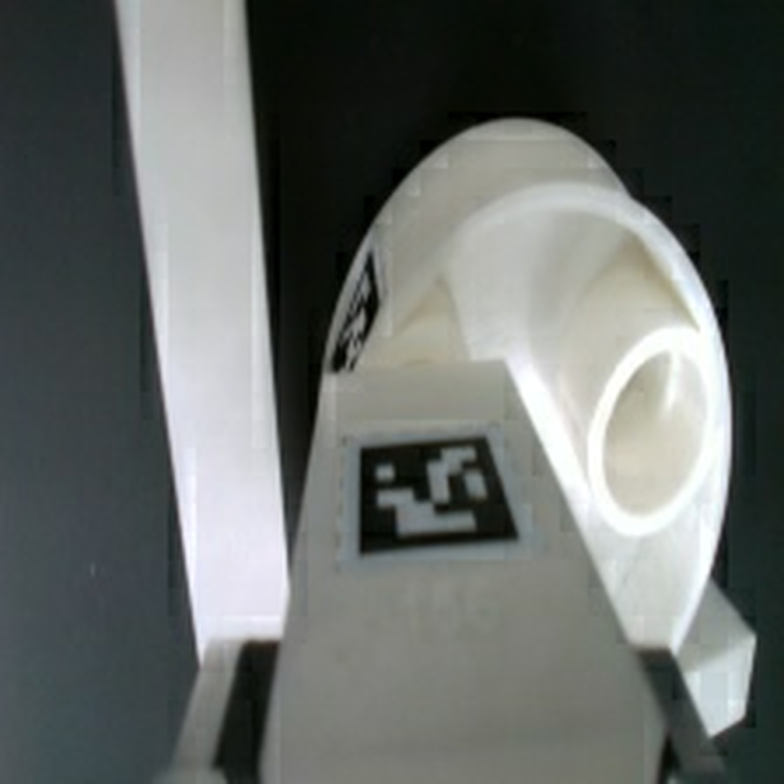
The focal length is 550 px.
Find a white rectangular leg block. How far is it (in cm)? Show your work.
Location: (187, 68)
Edge pixels: (155, 327), (262, 314)
Span in the image = sqrt((262 - 155)**2 + (327 - 314)**2) = 108 px
Actual span ~ 1.9 cm
Distance = focal length * actual span / span in the image = 550 * 1.9 / 108 = 9.7 cm
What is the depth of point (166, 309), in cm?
10.3
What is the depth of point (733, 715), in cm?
19.1
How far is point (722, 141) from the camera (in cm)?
17.2
